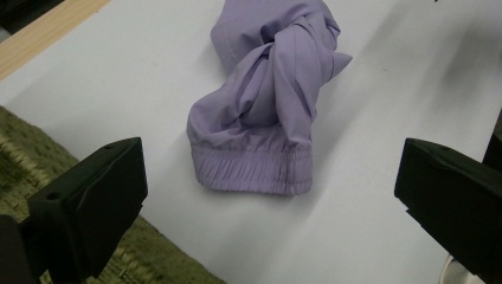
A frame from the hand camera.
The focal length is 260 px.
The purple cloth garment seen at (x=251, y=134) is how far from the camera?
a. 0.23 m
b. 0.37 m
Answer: a. 0.23 m
